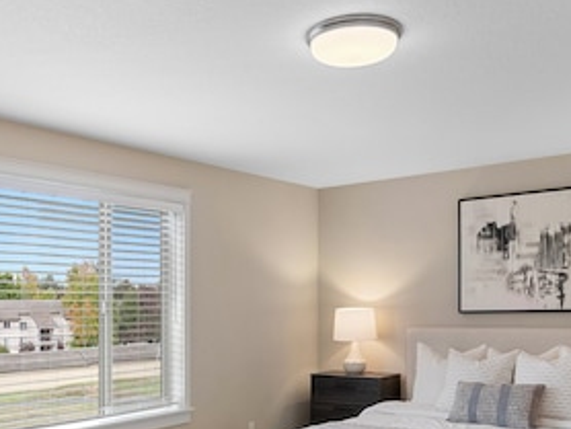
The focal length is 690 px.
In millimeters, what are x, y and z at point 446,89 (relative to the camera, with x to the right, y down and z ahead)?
(803, -609, 3728)

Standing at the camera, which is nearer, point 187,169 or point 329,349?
point 187,169

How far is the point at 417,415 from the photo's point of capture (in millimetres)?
4419

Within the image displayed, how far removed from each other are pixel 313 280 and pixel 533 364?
2.30 meters

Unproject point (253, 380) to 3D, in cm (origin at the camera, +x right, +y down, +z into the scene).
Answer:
(-26, 134, 546)

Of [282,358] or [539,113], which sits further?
[282,358]

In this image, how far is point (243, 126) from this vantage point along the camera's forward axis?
4282 millimetres

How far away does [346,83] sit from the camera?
3.60 metres

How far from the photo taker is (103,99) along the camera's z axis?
12.0ft

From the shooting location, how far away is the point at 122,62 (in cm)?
317

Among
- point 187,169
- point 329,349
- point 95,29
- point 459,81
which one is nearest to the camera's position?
point 95,29

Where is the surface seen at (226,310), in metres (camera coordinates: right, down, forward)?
(-0.45, 0.75, 5.25)

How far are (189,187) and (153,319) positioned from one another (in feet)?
3.27

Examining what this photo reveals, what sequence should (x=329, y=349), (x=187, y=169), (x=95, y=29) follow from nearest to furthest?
(x=95, y=29)
(x=187, y=169)
(x=329, y=349)

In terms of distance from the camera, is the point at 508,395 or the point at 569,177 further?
the point at 569,177

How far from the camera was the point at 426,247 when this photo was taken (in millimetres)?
5806

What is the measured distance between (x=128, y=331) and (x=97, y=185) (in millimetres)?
990

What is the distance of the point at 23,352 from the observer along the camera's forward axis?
3.90 m

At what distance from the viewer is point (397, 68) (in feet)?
11.2

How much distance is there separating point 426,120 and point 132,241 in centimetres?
203

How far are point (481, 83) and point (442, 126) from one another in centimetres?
80

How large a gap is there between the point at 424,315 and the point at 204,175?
213 centimetres

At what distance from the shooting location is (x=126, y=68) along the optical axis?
10.7ft
